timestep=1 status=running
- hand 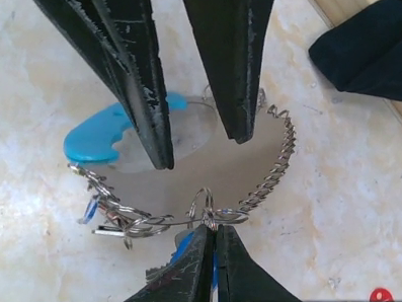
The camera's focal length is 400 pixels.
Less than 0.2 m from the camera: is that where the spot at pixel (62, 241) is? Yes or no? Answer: No
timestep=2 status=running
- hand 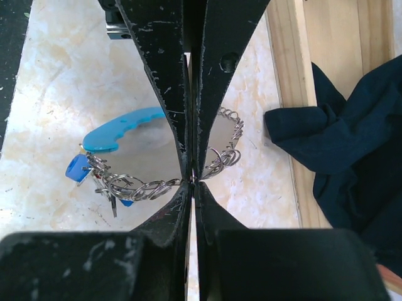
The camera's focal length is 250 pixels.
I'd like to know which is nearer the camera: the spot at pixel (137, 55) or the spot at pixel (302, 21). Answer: spot at pixel (137, 55)
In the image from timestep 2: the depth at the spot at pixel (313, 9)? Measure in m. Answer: 0.385
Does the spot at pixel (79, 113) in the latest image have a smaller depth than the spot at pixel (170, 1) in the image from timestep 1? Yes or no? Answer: Yes
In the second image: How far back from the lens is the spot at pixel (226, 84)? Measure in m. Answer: 0.106
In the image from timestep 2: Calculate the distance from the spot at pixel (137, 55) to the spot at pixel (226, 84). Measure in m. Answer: 0.197
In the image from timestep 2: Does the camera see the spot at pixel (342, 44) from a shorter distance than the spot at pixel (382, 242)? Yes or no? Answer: No
